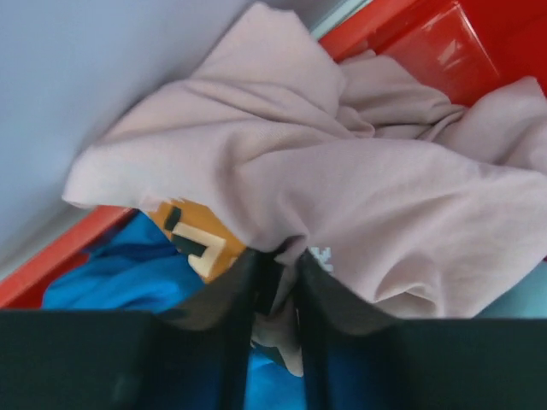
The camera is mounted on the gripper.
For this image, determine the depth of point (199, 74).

Approximately 0.164 m

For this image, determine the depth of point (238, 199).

Approximately 0.136 m

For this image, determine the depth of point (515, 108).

Approximately 0.189 m

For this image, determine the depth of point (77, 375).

Approximately 0.030 m

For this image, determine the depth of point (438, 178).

Approximately 0.146 m

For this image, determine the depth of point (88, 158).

Approximately 0.154 m

